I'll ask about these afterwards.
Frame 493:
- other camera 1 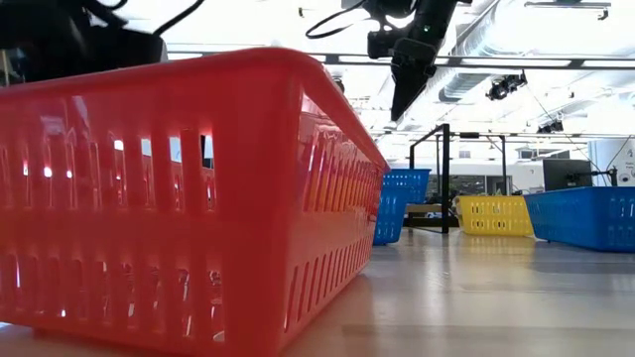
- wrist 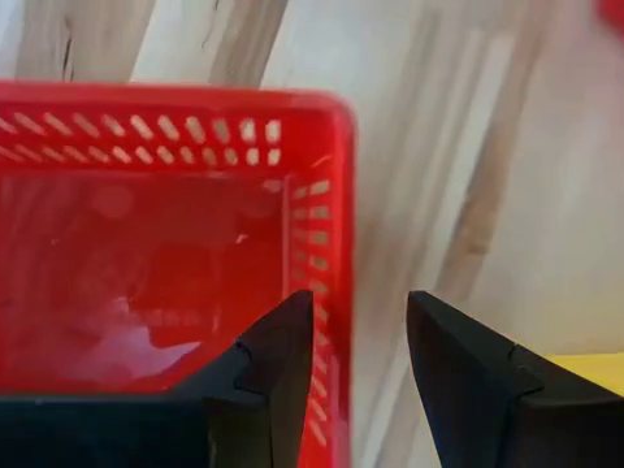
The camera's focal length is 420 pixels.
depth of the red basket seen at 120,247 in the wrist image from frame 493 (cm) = 15
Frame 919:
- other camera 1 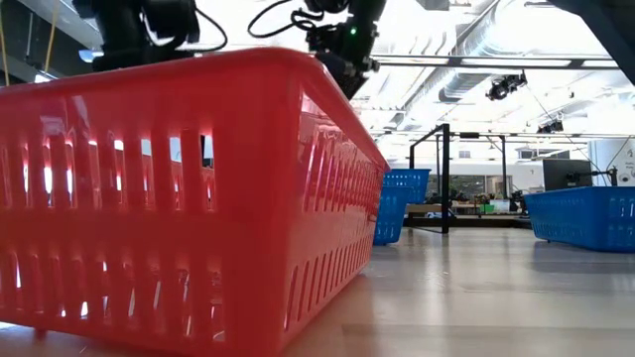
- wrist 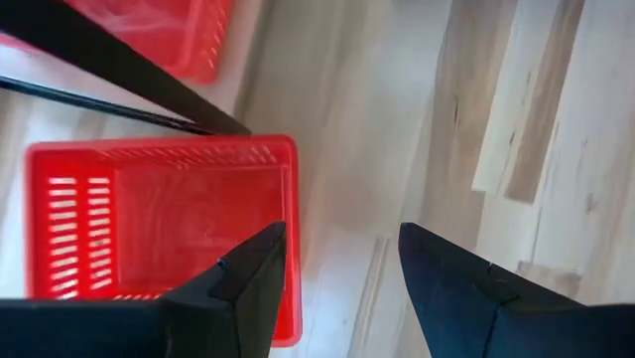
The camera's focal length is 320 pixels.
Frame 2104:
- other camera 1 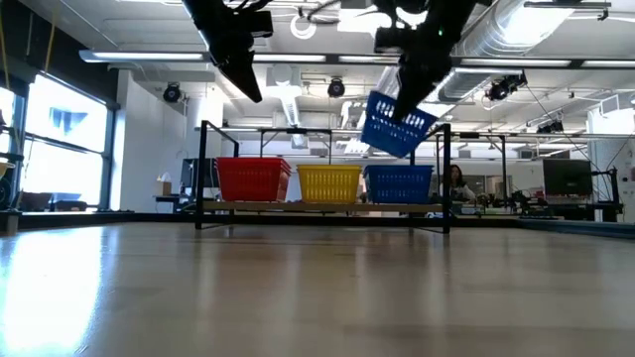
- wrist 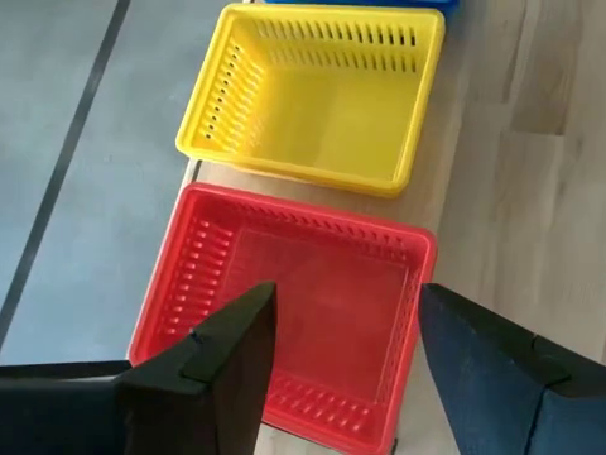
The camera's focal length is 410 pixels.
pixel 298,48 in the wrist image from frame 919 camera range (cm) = 23
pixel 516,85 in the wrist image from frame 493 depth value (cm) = 16
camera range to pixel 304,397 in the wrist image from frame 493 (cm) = 9
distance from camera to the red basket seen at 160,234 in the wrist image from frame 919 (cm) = 23
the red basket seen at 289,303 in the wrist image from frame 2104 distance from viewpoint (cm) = 31
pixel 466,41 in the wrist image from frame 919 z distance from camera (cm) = 22
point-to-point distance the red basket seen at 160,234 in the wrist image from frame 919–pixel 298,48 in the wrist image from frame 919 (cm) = 16
